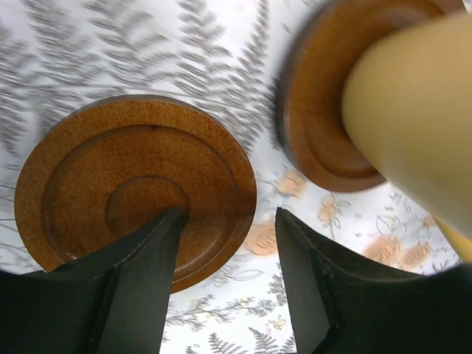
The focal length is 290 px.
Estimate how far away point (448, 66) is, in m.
0.09
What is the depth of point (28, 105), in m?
0.11
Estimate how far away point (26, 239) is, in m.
0.13
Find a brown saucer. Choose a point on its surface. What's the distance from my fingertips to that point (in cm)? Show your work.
Where the fingertips would meet: at (227, 214), depth ≈ 14.9 cm
Brown saucer: at (130, 158), depth ≈ 12.8 cm
Ahead = object depth - fingertip depth = 12.8 - 14.9 = -2.1 cm
Right of the fingertips ≈ -4.3 cm
Down from the fingertips ≈ -2.8 cm
Straight-line distance = √(ahead² + right² + down²) = √((-2.1)² + (-4.3)² + (-2.8)²) = 5.5 cm
